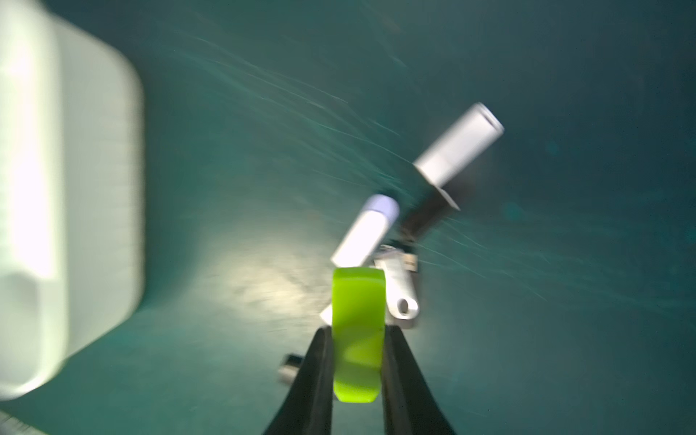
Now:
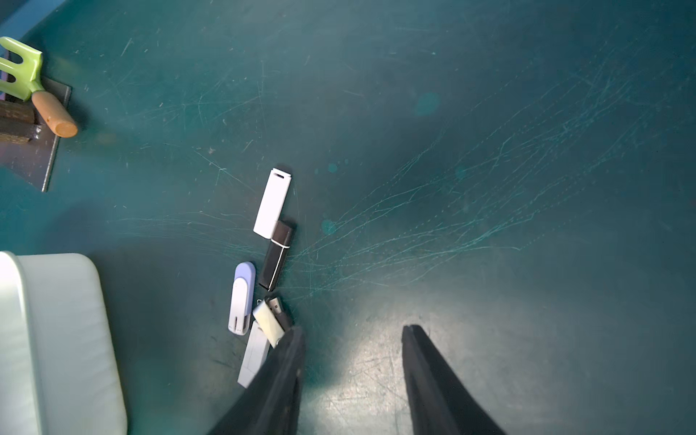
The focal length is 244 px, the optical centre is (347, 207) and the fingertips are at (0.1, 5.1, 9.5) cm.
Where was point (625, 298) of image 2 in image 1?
out of view
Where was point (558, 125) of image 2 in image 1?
out of view
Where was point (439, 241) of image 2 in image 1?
[626, 285]
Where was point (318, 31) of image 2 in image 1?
out of view
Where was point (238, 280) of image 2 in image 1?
[372, 212]
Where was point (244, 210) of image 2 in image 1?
[406, 131]
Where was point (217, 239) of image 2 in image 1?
[349, 146]
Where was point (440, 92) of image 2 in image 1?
out of view
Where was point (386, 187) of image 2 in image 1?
[603, 207]
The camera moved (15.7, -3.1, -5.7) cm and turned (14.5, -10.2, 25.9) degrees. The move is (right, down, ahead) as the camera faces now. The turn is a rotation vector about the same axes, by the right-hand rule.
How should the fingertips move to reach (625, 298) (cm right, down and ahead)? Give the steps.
Same point in image 1: out of view, so can't triangulate
Estimated depth ≈ 14.4 cm
Right of the camera ≈ 16.4 cm
Down from the camera ≈ 5.0 cm
Offset = (right, down, depth) − fingertips = (16.4, 5.0, 14.4) − (0.1, 5.1, 9.5) = (16.3, -0.1, 4.9) cm
Would closing now pinch that exact spot? no
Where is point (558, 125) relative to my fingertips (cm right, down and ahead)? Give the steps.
Same point in image 1: out of view, so can't triangulate
Estimated depth ≈ 15.9 cm
Right of the camera ≈ 13.8 cm
Down from the camera ≈ -5.0 cm
Offset = (right, down, depth) − fingertips = (13.8, -5.0, 15.9) − (0.1, 5.1, 9.5) = (13.7, -10.1, 6.4) cm
Would closing now pinch that exact spot? no
